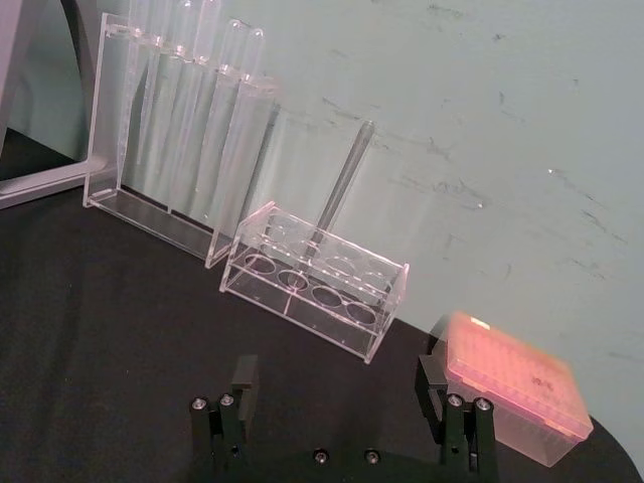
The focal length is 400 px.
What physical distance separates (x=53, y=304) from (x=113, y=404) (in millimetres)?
98

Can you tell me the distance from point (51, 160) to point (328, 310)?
378mm

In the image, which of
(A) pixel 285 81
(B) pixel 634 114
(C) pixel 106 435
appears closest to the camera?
(C) pixel 106 435

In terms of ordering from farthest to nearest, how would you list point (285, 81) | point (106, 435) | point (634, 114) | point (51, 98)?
point (51, 98), point (285, 81), point (634, 114), point (106, 435)

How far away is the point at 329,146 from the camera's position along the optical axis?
393 mm

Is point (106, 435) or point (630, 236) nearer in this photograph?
point (106, 435)

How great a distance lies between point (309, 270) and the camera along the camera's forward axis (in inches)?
16.85

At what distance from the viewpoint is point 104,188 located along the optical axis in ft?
1.396

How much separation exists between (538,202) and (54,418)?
1.301ft

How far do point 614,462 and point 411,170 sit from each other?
0.334 meters

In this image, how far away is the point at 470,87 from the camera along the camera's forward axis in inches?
13.27

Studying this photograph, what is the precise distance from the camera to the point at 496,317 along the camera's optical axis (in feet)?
1.331

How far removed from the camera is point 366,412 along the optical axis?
1.023ft

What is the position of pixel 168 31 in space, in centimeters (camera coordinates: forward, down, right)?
(34.5, -18.4, -13.2)

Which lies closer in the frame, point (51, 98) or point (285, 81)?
point (285, 81)

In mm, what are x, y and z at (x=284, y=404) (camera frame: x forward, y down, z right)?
(292, 120, -26)

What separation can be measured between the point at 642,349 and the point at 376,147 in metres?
0.318

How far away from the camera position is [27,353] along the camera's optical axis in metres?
0.251

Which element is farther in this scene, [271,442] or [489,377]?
[489,377]

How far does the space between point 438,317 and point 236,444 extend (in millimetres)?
340

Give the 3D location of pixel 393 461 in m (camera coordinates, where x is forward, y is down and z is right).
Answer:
(0.102, 0.057, 0.019)

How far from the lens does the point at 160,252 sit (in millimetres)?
390

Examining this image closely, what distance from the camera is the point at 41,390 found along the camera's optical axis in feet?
0.773
